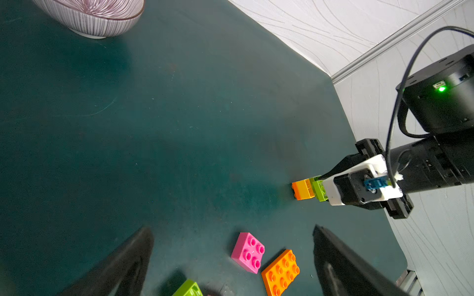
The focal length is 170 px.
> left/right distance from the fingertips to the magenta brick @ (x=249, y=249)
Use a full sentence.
The sideways correction needed to align the end effector with the magenta brick @ (x=249, y=249) is 1.8 centimeters to the right.
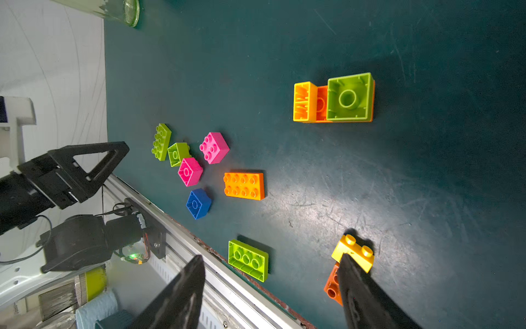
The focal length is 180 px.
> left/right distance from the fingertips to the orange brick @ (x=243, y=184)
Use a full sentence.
The sideways correction needed to align the end effector with the orange brick @ (x=243, y=184) is 3.4 centimeters to the left.
